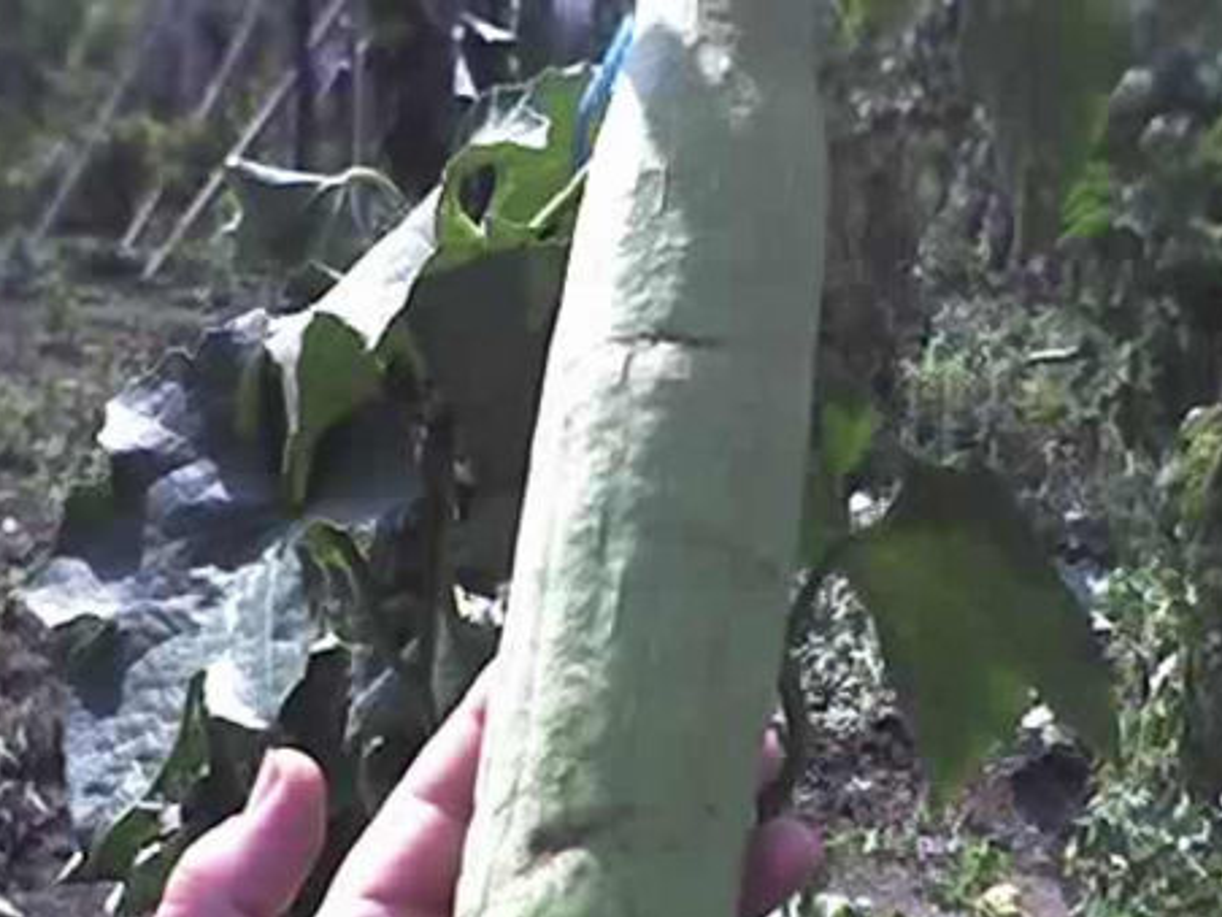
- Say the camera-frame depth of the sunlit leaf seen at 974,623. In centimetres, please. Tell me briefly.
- Looks like 104.7 centimetres.
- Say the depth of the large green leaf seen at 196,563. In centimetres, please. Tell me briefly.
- Looks like 106.2 centimetres.
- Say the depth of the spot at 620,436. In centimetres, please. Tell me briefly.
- Looks like 84.2 centimetres.
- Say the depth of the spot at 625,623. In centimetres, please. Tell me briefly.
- Looks like 83.9 centimetres.
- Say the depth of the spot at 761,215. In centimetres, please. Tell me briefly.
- Looks like 84.4 centimetres.
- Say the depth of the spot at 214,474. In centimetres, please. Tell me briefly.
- Looks like 107.8 centimetres.
